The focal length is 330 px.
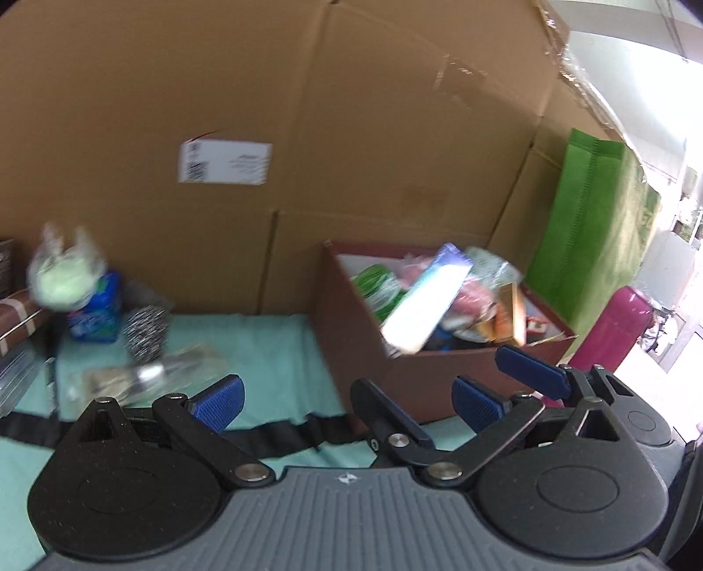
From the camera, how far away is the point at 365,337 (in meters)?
0.265

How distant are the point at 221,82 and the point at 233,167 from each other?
8.5 cm

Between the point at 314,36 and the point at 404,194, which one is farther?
the point at 404,194

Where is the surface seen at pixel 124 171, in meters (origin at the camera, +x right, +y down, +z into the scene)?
(-0.207, -0.123, 0.237)

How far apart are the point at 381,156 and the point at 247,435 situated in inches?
11.94

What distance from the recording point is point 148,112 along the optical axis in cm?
21.5

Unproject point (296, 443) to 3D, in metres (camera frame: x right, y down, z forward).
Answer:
(-0.040, 0.120, 0.255)

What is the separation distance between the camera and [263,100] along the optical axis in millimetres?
249

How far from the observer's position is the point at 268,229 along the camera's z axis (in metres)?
0.332

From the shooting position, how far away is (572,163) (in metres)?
0.358

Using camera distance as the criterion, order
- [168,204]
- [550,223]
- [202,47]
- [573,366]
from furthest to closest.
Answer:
[550,223] → [573,366] → [168,204] → [202,47]

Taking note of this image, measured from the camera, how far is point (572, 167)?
36.0 centimetres

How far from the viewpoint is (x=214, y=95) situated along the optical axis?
0.756 feet

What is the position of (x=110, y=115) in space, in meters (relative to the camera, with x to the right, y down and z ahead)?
(-0.210, -0.168, 0.201)

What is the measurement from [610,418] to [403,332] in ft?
0.669

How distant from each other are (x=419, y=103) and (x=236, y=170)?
0.205m

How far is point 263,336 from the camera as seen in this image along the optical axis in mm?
360

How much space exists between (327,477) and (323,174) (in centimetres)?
30.6

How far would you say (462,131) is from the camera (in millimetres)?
338

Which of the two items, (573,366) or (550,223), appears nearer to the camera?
(573,366)

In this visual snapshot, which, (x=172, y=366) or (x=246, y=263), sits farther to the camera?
(x=246, y=263)

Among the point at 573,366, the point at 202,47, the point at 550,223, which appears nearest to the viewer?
the point at 202,47

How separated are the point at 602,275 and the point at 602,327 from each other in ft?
0.455
